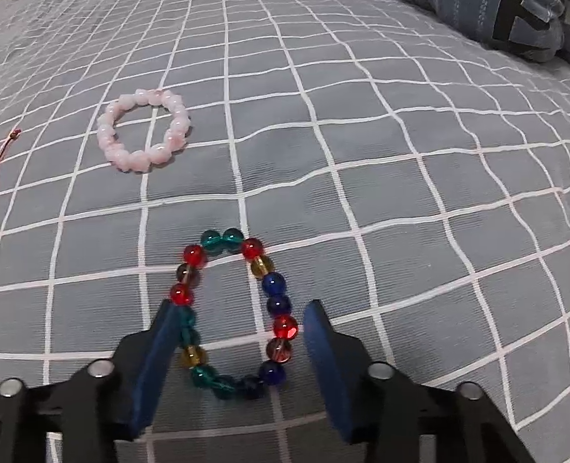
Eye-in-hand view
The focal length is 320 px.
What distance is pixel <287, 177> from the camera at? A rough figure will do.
~16 cm.

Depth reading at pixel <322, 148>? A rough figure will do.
~17 cm.

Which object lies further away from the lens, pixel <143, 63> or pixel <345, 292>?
Pixel <143, 63>.

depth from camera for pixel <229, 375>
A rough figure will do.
~11 cm.

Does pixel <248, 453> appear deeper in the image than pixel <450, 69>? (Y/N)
N.

